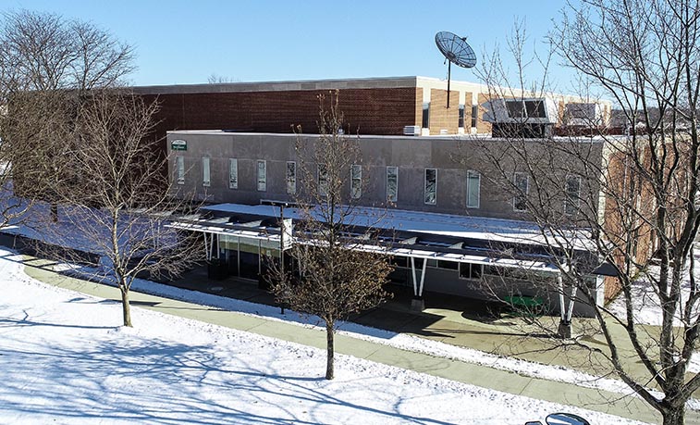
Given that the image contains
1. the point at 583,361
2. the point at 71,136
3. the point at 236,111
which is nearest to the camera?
the point at 583,361

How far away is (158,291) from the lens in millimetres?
24734

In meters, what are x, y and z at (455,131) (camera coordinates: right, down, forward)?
(6.55, -5.06, 36.78)

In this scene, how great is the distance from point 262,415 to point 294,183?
17.0m

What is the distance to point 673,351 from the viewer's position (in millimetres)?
9938

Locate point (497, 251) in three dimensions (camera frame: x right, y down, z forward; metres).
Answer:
(4.51, 1.19, 18.16)

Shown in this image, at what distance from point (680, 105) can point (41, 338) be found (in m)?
17.2

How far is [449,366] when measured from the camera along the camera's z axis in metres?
16.3

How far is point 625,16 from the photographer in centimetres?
934

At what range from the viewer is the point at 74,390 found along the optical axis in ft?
44.2

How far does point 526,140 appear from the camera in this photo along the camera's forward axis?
13.3 meters

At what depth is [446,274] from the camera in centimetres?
2467

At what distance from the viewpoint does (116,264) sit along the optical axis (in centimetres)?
1817

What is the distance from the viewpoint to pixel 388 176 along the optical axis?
26.6 metres

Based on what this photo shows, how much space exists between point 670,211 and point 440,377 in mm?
7064

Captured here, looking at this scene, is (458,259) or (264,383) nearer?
(264,383)

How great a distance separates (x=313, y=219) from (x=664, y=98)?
9054 mm

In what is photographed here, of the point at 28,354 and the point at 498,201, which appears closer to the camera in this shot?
the point at 28,354

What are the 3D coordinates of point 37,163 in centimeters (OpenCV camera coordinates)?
(-1380, -216, 2612)

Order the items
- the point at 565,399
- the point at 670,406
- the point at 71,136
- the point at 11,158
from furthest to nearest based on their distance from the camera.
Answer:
the point at 71,136 > the point at 11,158 > the point at 565,399 > the point at 670,406

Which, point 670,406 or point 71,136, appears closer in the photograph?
point 670,406

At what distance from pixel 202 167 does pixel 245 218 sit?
7.31 m

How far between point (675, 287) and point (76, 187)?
23.5m
